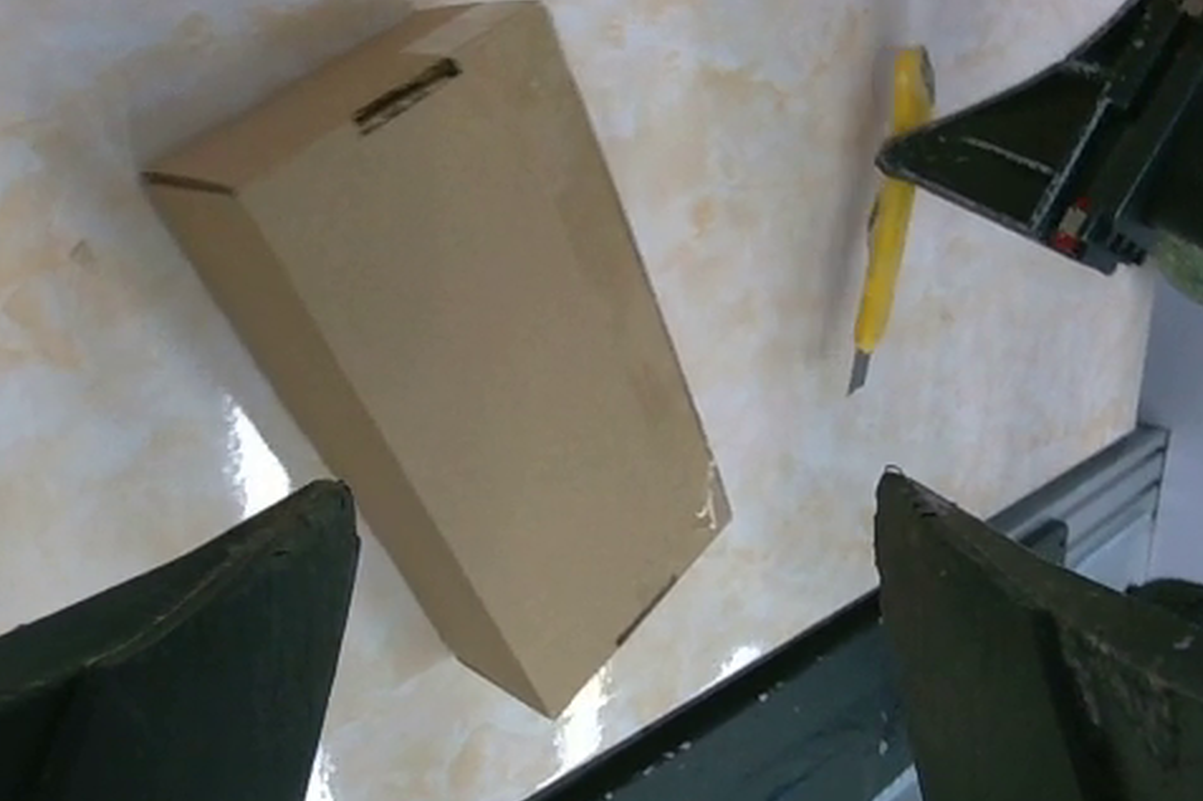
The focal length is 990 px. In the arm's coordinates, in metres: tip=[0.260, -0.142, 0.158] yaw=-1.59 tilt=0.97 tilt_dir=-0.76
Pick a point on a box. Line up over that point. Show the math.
Box: at (403, 228)
Spot straight below the gripper: (219, 364)
Offset right in the image ≈ 0.023 m
Offset up in the image ≈ 0.036 m
Image right, in the arm's axes = (cos(yaw), sin(yaw)) = (cos(-1.59), sin(-1.59)) = (-0.019, -1.000)
Image up, in the arm's axes = (-sin(yaw), cos(yaw)) = (1.000, -0.019)
Move = offset right · image right + offset up · image up = 0.023 · (-0.019, -1.000) + 0.036 · (1.000, -0.019) = (0.036, -0.024) m
Target = tip + move = (0.260, -0.142) + (0.036, -0.024) = (0.296, -0.166) m
Distance to move = √(0.036² + (-0.024)²) = 0.043 m
Already lined up (within 0.02 m)? 0.043 ≥ 0.02, so no
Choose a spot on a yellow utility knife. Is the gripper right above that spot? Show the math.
Yellow utility knife: at (908, 69)
Spot straight below the gripper: (219, 364)
Offset right in the image ≈ 0.317 m
Offset up in the image ≈ 0.090 m
Image right, in the arm's axes = (cos(yaw), sin(yaw)) = (cos(-1.59), sin(-1.59)) = (-0.019, -1.000)
Image up, in the arm's axes = (-sin(yaw), cos(yaw)) = (1.000, -0.019)
Move = offset right · image right + offset up · image up = 0.317 · (-0.019, -1.000) + 0.090 · (1.000, -0.019) = (0.084, -0.319) m
Target = tip + move = (0.260, -0.142) + (0.084, -0.319) = (0.344, -0.461) m
Distance to move = √(0.084² + (-0.319)²) = 0.330 m
Lined up (within 0.02 m)? 0.330 ≥ 0.02, so no
